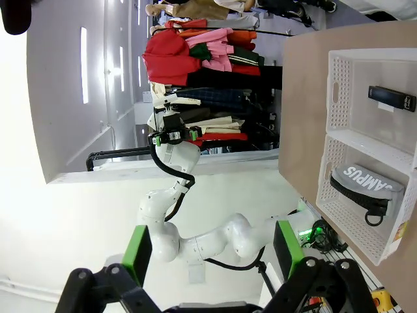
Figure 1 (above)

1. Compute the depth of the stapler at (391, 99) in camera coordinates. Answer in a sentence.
Its depth is about 0.36 metres.
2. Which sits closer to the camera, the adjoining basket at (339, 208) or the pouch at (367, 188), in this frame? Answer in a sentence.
The pouch is the nearer one.
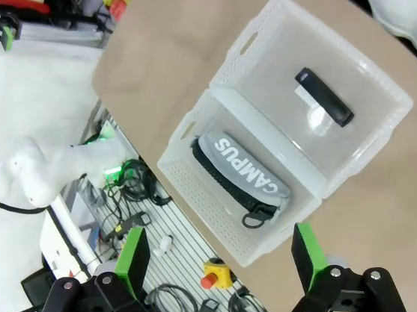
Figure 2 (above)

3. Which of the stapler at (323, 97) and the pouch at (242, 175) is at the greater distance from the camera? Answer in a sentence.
The pouch is further.
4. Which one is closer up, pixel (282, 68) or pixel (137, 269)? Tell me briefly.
pixel (137, 269)
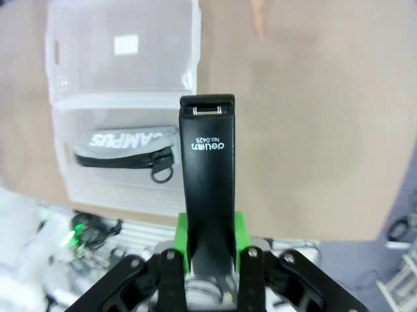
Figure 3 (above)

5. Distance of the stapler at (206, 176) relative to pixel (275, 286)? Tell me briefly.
Around 0.06 metres, point to point.
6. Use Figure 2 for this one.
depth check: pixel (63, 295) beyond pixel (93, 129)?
No
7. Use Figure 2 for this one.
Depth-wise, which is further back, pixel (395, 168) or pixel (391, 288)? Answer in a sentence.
Pixel (395, 168) is deeper.
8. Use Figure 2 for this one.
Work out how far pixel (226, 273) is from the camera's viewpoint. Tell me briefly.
Looks like 0.73 metres.
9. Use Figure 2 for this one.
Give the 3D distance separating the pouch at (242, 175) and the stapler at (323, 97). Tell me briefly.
Close to 0.20 metres.
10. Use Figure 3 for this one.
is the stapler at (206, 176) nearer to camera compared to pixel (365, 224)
Yes
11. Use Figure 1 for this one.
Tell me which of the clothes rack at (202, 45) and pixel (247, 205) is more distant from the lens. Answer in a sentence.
That would be pixel (247, 205).
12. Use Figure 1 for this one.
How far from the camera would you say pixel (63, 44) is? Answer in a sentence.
The depth is 2.05 metres.
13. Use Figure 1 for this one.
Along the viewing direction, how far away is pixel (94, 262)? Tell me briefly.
Estimated at 2.12 metres.
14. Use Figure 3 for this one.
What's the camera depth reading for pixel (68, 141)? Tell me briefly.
Roughly 0.44 metres.
